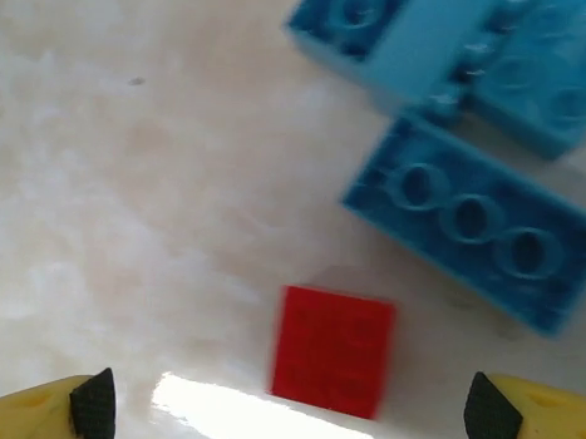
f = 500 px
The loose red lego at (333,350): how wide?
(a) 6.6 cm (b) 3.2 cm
b
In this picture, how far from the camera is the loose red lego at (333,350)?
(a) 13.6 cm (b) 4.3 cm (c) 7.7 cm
a
